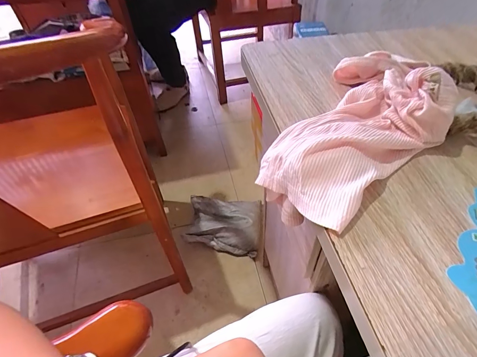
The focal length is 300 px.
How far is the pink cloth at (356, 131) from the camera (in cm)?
34.7
